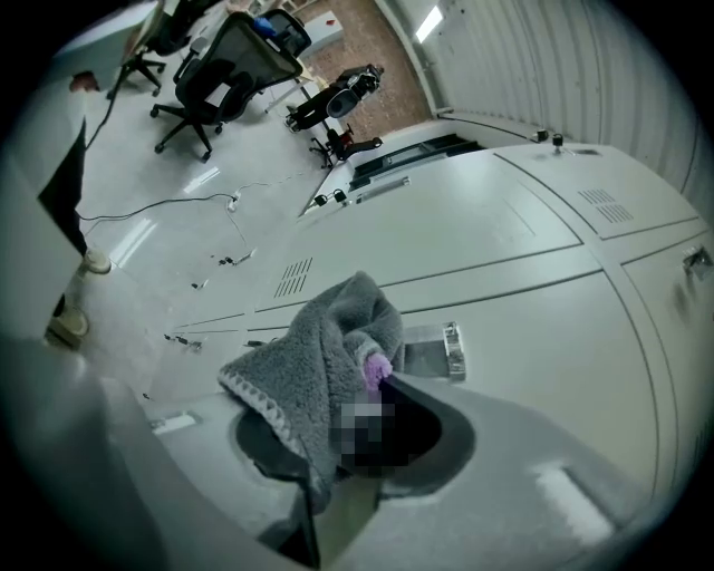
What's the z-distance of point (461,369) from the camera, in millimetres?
91 mm
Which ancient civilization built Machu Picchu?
Machu Picchu was built by the Inca in the 15th century.
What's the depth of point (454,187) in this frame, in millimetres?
203 mm
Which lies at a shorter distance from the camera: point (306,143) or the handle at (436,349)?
the handle at (436,349)
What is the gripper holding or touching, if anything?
It seems to be holding a fuzzy grey cloth with a small purple patch.
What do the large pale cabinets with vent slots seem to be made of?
They seem to be made of painted metal.
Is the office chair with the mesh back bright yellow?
No, the mesh-backed office chair is black.
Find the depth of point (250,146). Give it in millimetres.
1303 mm
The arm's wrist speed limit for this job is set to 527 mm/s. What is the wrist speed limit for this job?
527 mm/s
